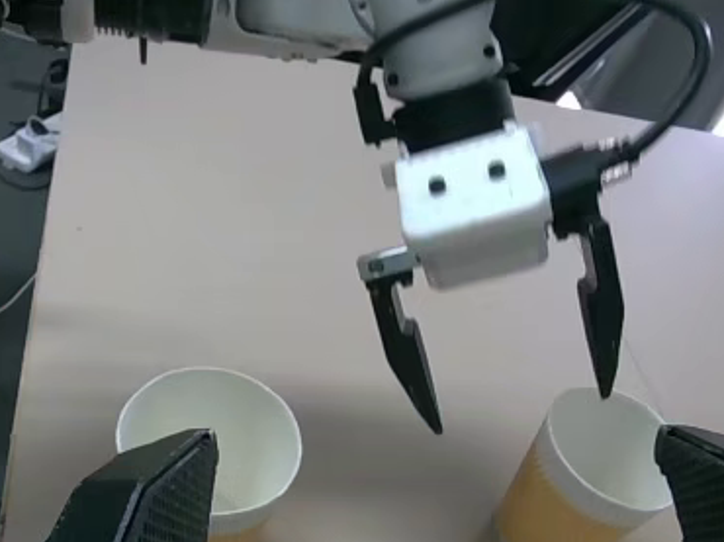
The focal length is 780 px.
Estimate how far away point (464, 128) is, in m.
0.286
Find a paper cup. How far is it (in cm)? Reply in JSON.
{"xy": [607, 460], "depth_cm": 39.3}
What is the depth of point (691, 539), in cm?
9.7
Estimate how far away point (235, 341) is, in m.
0.453
